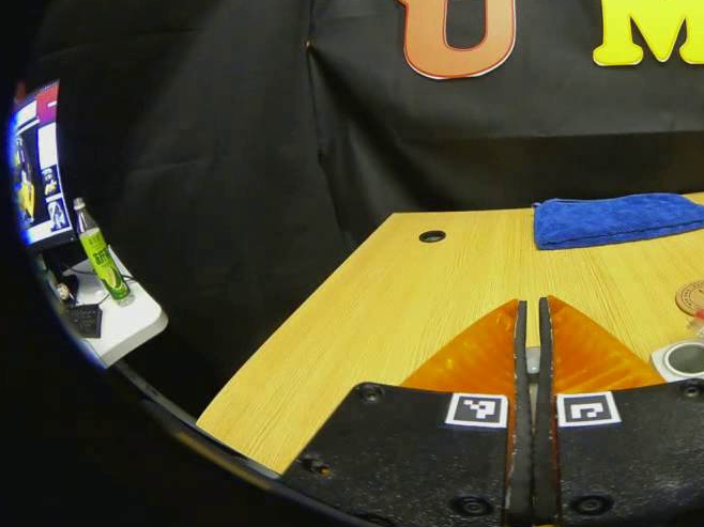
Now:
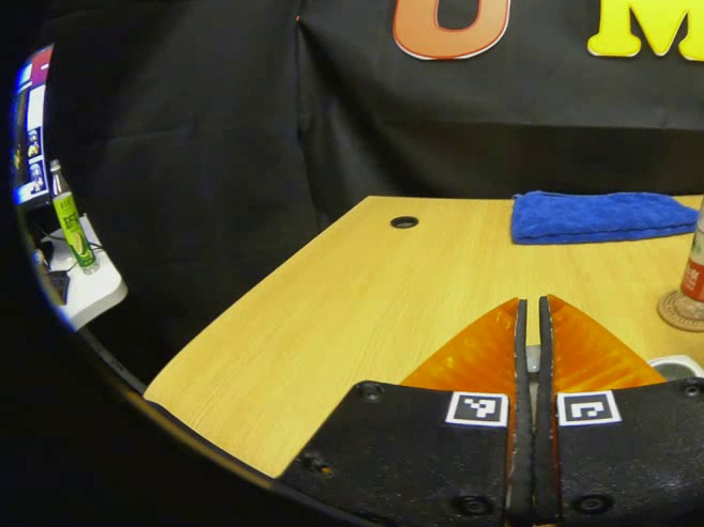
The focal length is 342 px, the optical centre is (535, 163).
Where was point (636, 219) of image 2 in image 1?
[650, 219]
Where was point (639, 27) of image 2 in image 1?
[640, 35]
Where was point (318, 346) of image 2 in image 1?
[369, 358]
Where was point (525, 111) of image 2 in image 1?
[539, 123]
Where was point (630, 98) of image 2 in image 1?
[637, 105]
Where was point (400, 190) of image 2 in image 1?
[424, 206]
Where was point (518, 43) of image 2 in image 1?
[526, 58]
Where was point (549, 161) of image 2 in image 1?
[565, 170]
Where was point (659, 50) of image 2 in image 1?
[661, 57]
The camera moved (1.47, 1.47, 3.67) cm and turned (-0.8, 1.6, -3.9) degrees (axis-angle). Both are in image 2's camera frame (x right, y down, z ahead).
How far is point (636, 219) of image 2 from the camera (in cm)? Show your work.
Match in image 1: (650, 219)
Lens distortion: too large to triangulate
Depth by eye ≈ 55.6 cm
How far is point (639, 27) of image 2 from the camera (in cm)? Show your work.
Match in image 1: (640, 35)
Lens distortion: too large to triangulate
Depth by eye ≈ 65.4 cm
